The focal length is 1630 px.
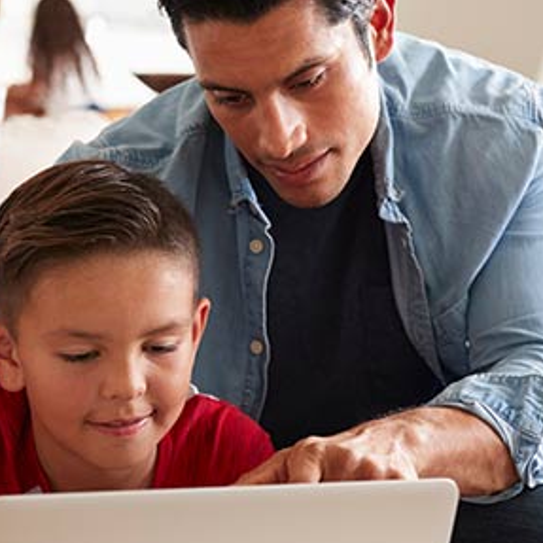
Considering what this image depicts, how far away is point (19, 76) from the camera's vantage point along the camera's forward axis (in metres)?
6.81

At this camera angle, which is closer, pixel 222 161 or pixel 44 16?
pixel 222 161

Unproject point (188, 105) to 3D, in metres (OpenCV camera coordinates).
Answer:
(-0.09, -0.18, 1.76)

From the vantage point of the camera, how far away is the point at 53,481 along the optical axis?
138 centimetres

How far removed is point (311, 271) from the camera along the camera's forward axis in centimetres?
173

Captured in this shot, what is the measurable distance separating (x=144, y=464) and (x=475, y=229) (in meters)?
0.46

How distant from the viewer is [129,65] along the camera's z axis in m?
7.11

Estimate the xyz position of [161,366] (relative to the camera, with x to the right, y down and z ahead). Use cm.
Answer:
(-9, 8, 130)

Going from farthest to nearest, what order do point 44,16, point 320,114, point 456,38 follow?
point 456,38 > point 44,16 > point 320,114

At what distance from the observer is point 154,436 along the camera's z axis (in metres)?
1.32

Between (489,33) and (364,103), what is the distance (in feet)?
19.7

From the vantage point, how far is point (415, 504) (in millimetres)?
1053

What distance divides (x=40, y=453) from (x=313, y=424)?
17.1 inches

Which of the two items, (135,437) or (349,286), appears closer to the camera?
(135,437)

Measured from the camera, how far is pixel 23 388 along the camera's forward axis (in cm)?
139

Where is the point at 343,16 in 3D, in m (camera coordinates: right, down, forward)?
(0.07, -0.24, 1.53)

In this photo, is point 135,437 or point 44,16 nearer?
point 135,437

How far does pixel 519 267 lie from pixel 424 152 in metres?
0.16

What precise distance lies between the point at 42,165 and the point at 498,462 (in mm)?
1764

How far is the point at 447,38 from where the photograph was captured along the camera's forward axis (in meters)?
7.41

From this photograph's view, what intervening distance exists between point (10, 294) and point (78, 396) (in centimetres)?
11

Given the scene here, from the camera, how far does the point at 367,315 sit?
171 centimetres

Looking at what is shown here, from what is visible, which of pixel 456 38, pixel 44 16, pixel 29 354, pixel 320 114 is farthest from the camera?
pixel 456 38
